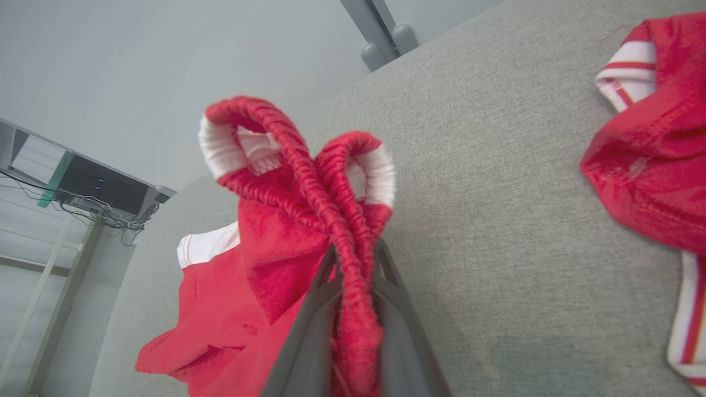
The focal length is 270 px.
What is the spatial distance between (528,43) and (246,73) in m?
0.613

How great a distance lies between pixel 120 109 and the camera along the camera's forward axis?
72.8 cm

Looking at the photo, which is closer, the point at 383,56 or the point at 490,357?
the point at 490,357

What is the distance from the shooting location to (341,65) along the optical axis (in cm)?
60.7

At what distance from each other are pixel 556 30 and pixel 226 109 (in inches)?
9.19

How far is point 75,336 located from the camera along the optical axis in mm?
1838

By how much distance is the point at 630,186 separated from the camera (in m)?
0.117

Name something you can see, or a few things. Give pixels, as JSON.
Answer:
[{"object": "gathered waistband", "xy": [308, 166]}]

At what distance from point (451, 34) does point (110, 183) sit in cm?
210.3

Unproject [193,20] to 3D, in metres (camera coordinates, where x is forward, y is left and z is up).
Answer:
(0.523, 0.315, 0.394)

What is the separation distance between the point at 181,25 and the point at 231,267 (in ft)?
1.864

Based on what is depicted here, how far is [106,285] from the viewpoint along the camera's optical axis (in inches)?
80.76

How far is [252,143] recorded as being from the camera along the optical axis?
9.6 centimetres

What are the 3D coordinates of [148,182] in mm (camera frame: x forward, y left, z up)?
(1055, 807, 145)

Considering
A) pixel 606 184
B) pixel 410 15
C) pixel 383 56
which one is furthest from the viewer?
pixel 383 56

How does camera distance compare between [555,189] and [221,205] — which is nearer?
[555,189]

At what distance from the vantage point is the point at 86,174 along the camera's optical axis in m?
1.545

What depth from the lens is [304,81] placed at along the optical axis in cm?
64.3
